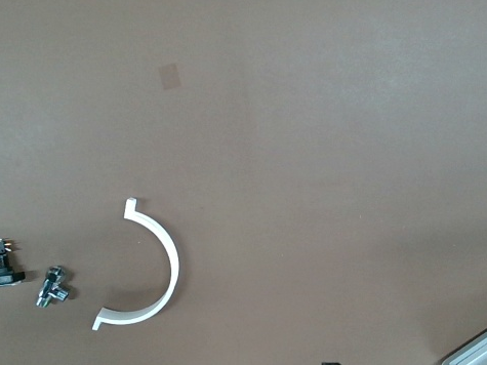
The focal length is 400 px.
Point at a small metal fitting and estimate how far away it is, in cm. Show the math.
Position in the image: (53, 291)
Opposite edges: (43, 284), (68, 293)
Apparent size = sqrt((68 - 43)^2 + (293 - 284)^2) = 27 px
Real size: about 3.6 cm
Depth = focal length * real size / apparent size = 400 * 3.6 / 27 = 53.3 cm
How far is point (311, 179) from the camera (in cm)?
53.5
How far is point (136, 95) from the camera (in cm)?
51.3
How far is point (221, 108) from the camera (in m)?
0.52
